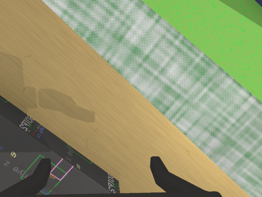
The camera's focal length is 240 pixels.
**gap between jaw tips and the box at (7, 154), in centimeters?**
It measures 7.7 cm.

